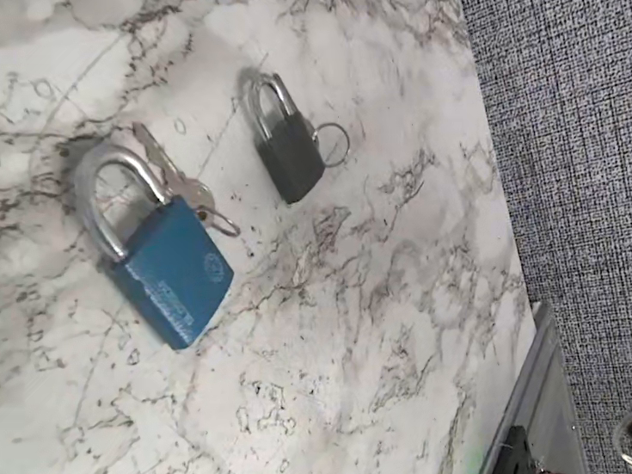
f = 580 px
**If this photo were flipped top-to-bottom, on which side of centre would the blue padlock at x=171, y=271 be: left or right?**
Left

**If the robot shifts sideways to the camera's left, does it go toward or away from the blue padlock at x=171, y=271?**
Toward

